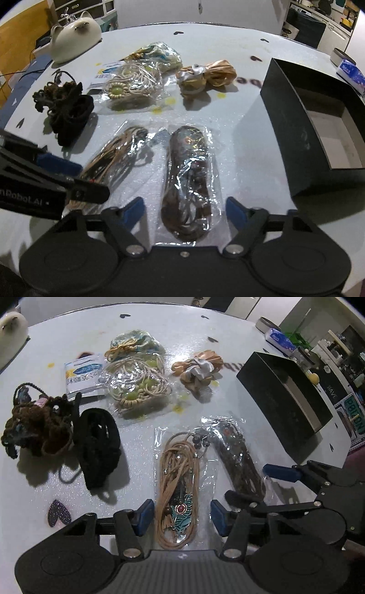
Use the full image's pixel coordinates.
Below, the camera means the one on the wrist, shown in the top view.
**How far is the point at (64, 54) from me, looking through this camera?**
30.9 cm

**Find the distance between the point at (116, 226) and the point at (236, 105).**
21.8 cm

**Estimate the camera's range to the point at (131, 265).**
4.6 cm

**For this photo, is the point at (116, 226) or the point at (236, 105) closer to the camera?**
the point at (116, 226)

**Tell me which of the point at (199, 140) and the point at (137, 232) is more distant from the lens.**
the point at (199, 140)

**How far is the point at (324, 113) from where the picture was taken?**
22.4 cm

